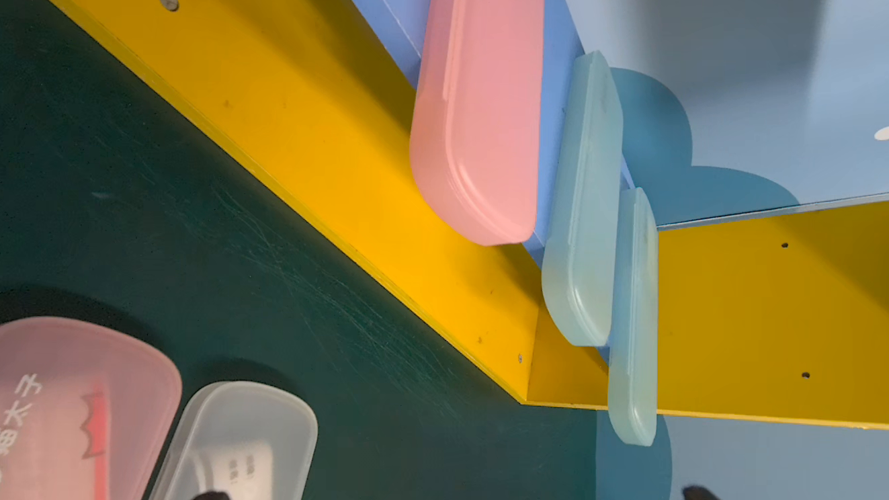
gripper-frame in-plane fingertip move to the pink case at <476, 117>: Right 0.8 cm / up 4.8 cm
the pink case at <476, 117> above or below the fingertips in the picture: Above
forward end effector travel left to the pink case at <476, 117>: 11.6 cm
